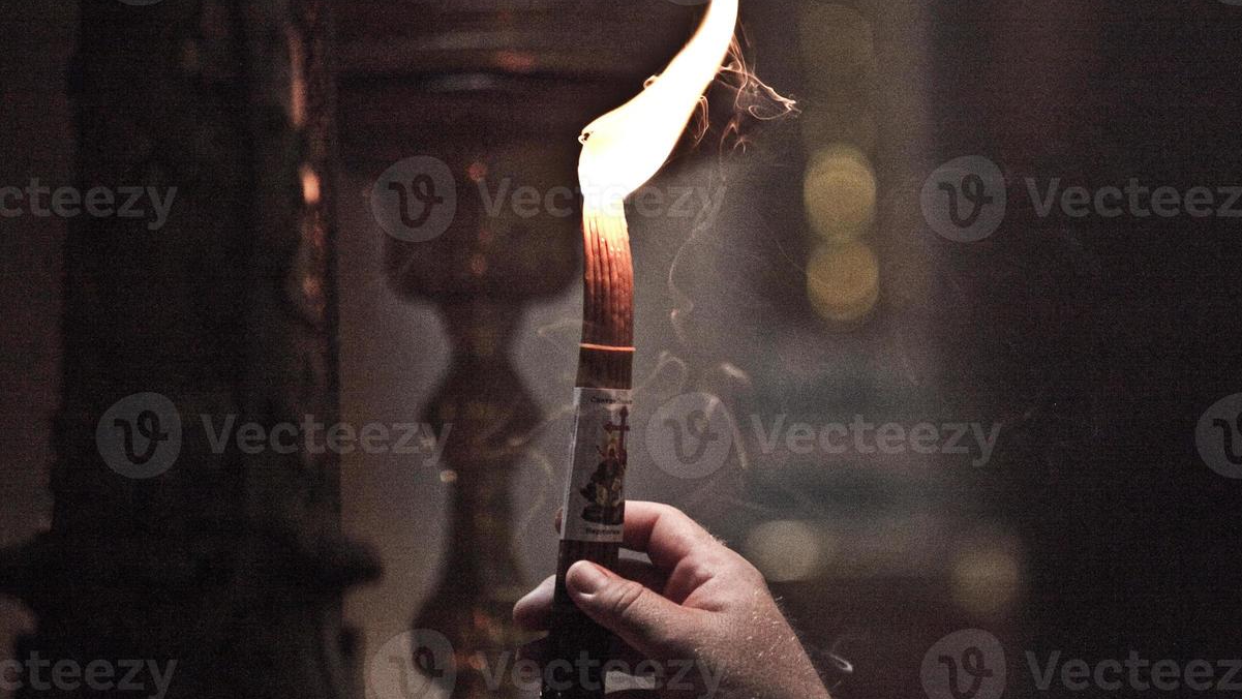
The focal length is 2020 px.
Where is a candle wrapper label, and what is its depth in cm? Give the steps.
Position in the image: (596, 465)
Edges: (591, 540), (602, 389)
Size in the image = sqrt((602 - 591)^2 + (540 - 389)^2) = 151 px
True size ≈ 6.9 cm
Distance from the camera = focal length * true size / size in the image = 2020 * 6.9 / 151 = 92.3 cm
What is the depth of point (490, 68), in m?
1.287
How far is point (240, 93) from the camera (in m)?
1.219
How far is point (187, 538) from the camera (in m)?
1.219
